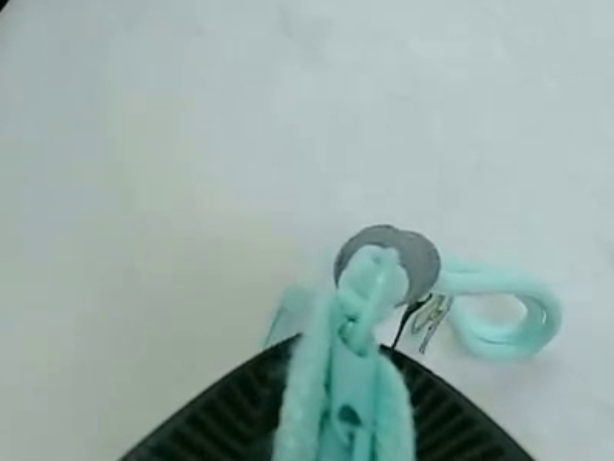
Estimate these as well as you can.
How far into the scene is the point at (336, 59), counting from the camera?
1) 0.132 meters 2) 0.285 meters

2)

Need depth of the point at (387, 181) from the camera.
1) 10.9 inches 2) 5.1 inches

1)

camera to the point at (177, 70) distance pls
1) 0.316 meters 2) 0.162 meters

1)

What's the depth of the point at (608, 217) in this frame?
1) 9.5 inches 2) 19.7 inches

1)

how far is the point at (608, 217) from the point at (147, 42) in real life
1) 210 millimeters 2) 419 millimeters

1)

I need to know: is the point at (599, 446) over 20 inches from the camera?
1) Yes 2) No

2)

